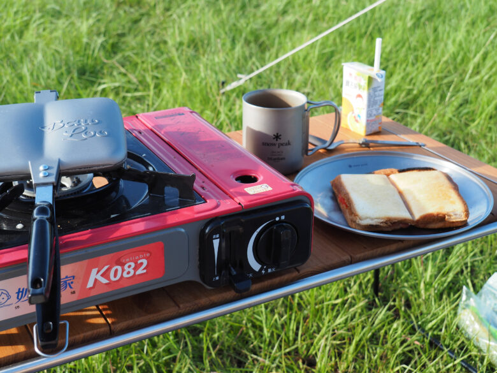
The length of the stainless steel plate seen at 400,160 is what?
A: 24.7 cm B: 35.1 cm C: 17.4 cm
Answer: A
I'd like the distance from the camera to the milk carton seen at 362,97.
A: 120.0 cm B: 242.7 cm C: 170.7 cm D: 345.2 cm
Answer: A
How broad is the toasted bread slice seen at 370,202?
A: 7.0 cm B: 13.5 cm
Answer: A
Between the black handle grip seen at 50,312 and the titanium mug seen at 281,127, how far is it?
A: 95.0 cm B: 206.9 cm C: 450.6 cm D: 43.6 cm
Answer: D
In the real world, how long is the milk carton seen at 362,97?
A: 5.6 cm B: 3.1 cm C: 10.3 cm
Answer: C
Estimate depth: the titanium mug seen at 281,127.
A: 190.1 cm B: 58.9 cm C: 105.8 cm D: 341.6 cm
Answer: C
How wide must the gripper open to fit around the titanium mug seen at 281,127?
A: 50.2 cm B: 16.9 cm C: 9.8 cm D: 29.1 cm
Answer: C
